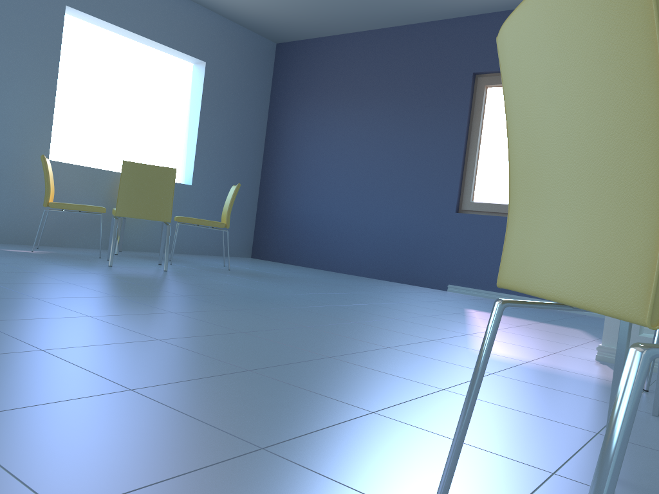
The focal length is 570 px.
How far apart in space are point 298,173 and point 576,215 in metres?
5.75

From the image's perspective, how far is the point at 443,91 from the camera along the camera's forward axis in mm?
5284

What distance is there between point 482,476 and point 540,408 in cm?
57

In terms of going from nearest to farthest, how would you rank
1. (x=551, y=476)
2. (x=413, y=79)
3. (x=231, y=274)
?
(x=551, y=476) → (x=231, y=274) → (x=413, y=79)

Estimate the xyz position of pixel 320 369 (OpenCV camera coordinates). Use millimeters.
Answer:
(-24, 344, 1603)

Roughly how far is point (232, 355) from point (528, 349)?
53.2 inches

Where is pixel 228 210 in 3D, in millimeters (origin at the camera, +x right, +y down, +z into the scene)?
(-806, -289, 4537)

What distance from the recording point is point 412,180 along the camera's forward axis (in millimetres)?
5422

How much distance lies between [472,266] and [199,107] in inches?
124

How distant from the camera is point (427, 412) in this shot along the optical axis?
1311 millimetres

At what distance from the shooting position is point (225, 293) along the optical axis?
3.05 metres

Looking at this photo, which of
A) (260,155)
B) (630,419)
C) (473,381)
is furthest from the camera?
(260,155)

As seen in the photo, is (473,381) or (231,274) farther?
(231,274)

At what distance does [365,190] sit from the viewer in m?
5.74

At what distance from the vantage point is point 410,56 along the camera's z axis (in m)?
5.51

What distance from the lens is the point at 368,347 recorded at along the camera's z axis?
201 cm

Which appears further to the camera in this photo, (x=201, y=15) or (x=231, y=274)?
(x=201, y=15)

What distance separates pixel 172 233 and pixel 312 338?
3.99m

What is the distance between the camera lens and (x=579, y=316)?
14.0 feet

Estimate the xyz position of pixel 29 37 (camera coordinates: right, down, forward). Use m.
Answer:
(-2.34, -1.64, 4.46)

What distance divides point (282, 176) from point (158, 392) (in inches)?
210

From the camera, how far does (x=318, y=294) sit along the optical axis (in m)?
3.58

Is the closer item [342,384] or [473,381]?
[473,381]
